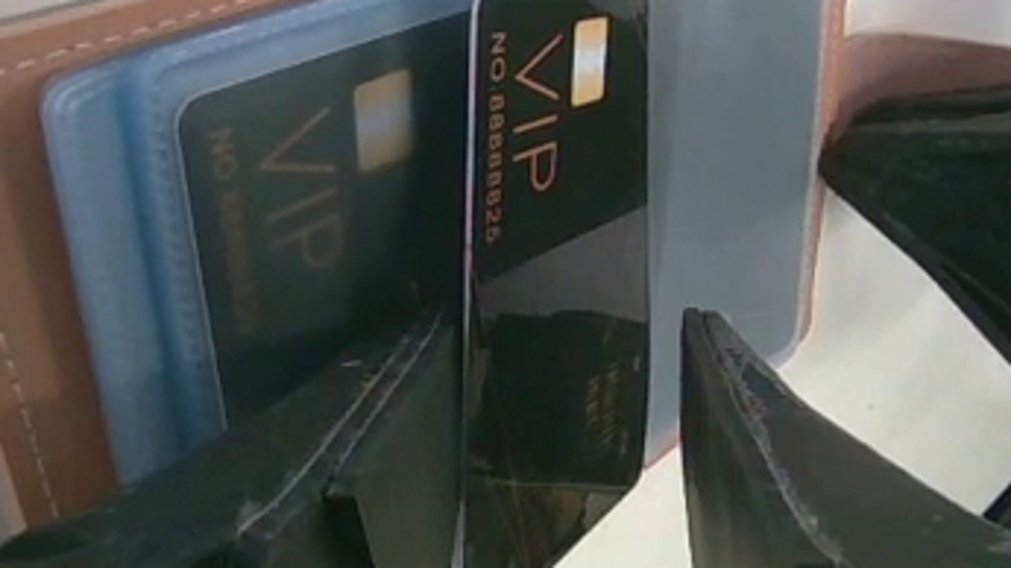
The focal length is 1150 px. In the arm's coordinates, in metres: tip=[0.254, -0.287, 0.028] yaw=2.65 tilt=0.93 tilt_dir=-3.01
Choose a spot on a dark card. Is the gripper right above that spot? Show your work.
Dark card: pixel (564, 54)
Spot straight below the gripper: (534, 306)
Offset right in the picture ≈ 0.008 m
Offset up in the picture ≈ 0.032 m
Picture right, in the arm's axes = (cos(yaw), sin(yaw)) = (cos(2.65), sin(2.65)) = (-0.882, 0.472)
Picture up, in the arm's axes = (-sin(yaw), cos(yaw)) = (-0.472, -0.882)
Move = offset right × picture right + offset up × picture up = 0.008 × (-0.882, 0.472) + 0.032 × (-0.472, -0.882) = (-0.022, -0.024) m
Goal = tip + move = (0.254, -0.287) + (-0.022, -0.024) = (0.232, -0.311) m
Distance to move = √((-0.022)² + (-0.024)²) = 0.033 m
Lined up (within 0.02 m)? 0.033 ≥ 0.02, so no
